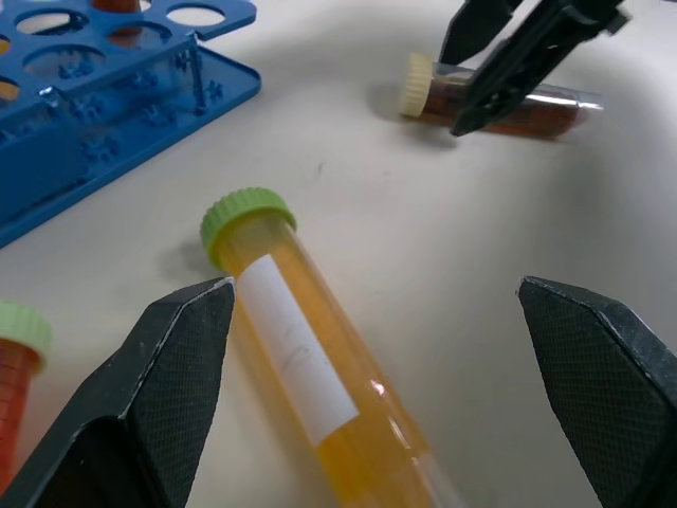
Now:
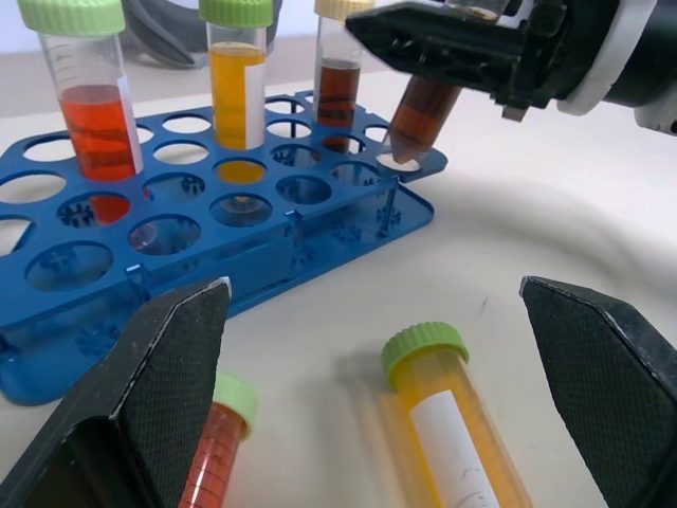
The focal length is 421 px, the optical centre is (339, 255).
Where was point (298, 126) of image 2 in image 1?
out of view
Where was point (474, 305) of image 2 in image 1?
[310, 168]
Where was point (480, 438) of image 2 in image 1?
[304, 293]
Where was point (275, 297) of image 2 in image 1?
[74, 205]
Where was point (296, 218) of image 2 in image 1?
[59, 97]
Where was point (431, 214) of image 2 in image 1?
[257, 81]
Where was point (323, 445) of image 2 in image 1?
hidden
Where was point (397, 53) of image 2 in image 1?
out of view
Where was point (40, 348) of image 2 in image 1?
out of view
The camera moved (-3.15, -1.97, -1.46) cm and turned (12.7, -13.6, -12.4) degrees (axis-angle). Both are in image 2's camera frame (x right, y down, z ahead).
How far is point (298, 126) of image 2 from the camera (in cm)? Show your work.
In image 1: out of view, so can't triangulate
Depth by eye ≈ 27.7 cm
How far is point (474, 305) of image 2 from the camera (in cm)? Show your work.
In image 1: (310, 168)
Lens distortion: small
Corrected for the turn = (310, 168) rotated by (-12.7, 13.6, 12.4) degrees = (419, 268)
Disparity in x = 419 − 474 = -55 px
Pixels from centre = 419 − 339 = 80 px
Depth = (focal length × move right − pixels from centre × move ahead) ÷ disparity = (421 × (-3.15) − 80 × (-1.46)) ÷ (-55) = (-1326.15 − (-116.8)) ÷ (-55) = -1209.35 ÷ (-55) = 22.0 cm
